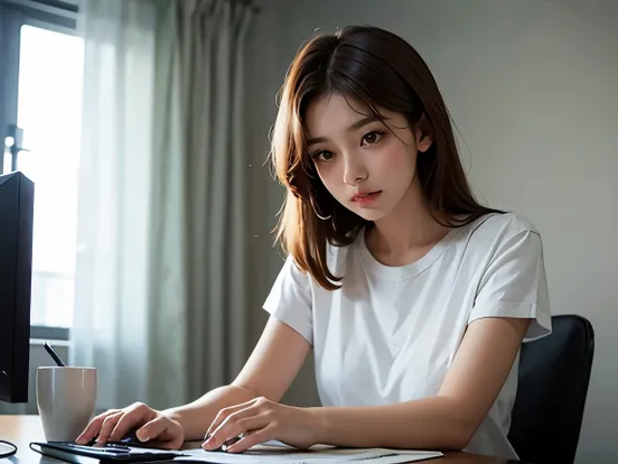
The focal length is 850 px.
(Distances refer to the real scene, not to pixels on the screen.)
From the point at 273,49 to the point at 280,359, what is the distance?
2.29 meters

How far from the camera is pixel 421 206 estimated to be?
1467 mm

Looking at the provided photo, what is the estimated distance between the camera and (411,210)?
146 centimetres

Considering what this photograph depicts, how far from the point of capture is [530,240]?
4.28 ft

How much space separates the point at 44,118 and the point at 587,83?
1819 millimetres

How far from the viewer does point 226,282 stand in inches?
127

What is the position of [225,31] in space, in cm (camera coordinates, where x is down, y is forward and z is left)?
(-78, 332, 32)

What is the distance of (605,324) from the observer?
2357 millimetres

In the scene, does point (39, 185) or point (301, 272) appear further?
point (39, 185)

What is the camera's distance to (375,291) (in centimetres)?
147

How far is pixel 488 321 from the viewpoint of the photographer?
4.00ft

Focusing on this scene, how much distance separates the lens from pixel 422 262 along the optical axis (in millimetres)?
1427

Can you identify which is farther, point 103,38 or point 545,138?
point 103,38

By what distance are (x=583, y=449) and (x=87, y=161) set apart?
1.84 metres

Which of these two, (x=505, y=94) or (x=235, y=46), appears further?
(x=235, y=46)

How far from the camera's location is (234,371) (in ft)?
10.4

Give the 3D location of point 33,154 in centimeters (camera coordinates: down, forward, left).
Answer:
(-27, 296, 96)

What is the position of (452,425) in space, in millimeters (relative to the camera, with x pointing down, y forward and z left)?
(242, 1070, -180)

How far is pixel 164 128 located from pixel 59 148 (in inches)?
15.0

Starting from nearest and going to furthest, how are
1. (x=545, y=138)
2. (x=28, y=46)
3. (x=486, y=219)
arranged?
(x=486, y=219) < (x=545, y=138) < (x=28, y=46)

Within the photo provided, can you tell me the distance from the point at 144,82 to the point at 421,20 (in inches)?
40.3

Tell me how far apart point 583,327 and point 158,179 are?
2.03 m

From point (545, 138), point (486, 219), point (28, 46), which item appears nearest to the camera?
point (486, 219)
